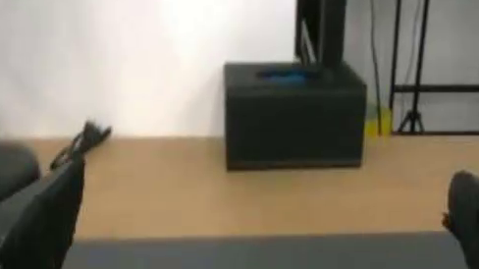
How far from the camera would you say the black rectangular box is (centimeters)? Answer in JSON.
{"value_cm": 68.0}
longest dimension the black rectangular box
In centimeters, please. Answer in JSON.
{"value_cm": 19.9}
